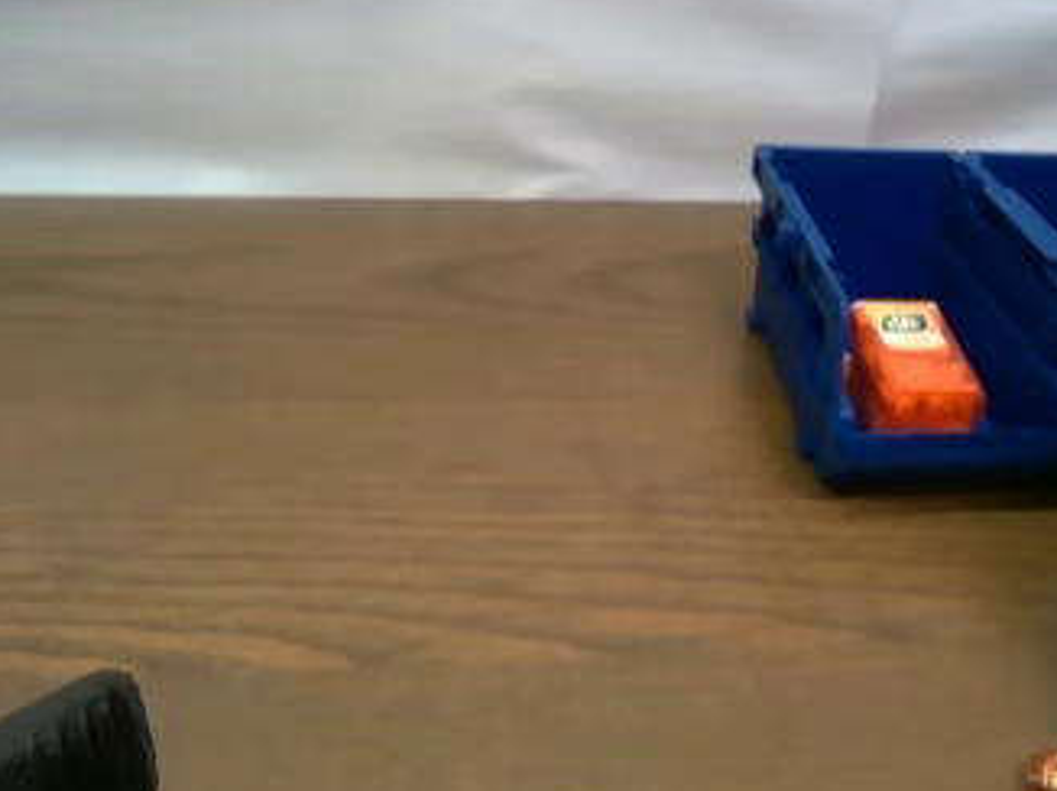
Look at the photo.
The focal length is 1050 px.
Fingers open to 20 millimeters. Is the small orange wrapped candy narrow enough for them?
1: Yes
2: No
2

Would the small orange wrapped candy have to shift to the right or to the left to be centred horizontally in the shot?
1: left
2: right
1

